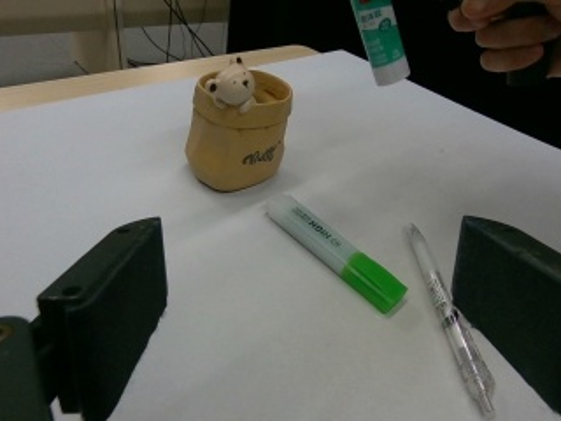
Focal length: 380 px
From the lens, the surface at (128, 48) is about 186cm away.
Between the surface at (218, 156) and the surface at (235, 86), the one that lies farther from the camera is the surface at (218, 156).
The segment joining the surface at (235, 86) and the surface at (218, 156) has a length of 6cm.
